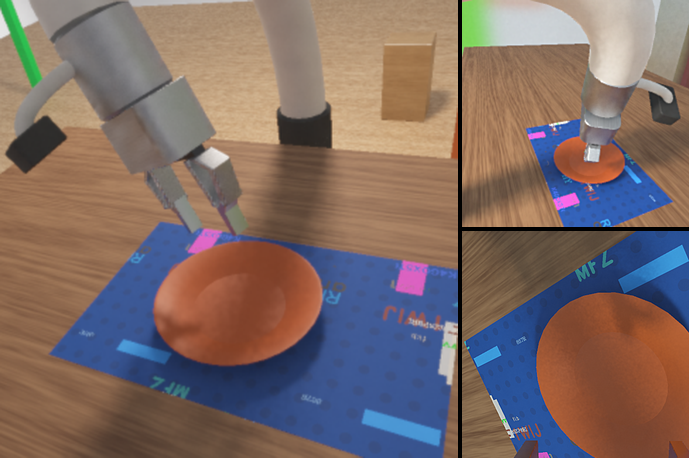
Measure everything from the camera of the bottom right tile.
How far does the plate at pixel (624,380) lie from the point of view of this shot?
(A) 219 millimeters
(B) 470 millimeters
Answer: A
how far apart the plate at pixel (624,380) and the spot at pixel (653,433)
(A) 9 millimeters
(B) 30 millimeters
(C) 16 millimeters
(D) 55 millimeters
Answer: D
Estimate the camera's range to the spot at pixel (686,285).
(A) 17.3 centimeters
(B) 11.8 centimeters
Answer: A
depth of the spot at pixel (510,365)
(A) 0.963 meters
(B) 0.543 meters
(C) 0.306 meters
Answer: C
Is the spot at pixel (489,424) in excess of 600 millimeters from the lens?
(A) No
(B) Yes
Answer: A
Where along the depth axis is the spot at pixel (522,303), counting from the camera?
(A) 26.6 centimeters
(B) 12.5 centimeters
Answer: A
